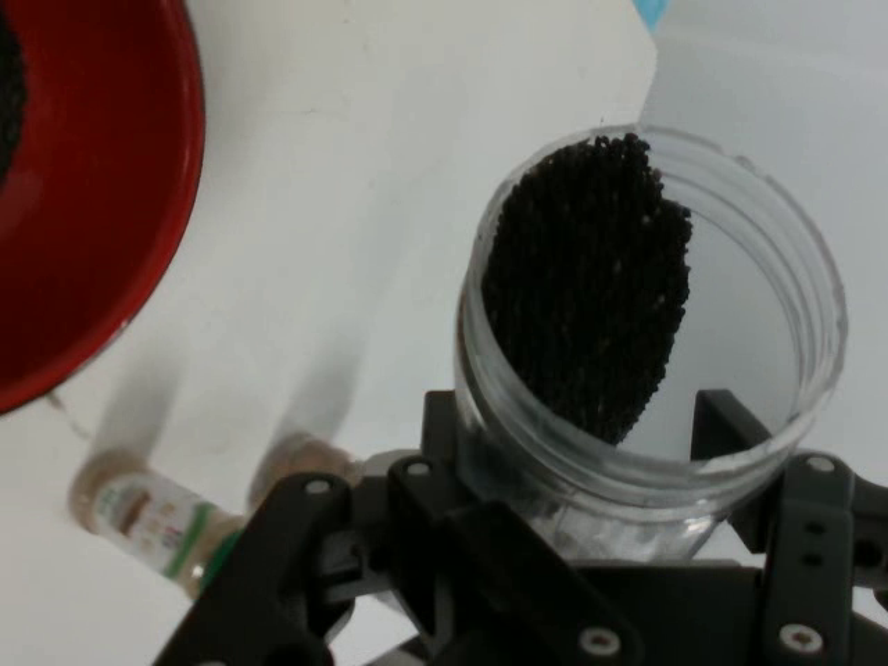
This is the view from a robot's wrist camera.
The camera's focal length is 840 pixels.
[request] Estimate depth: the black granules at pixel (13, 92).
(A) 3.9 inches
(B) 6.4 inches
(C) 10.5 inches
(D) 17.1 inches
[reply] C
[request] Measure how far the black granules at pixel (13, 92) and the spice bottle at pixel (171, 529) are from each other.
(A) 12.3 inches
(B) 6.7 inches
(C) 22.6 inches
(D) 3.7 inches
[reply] B
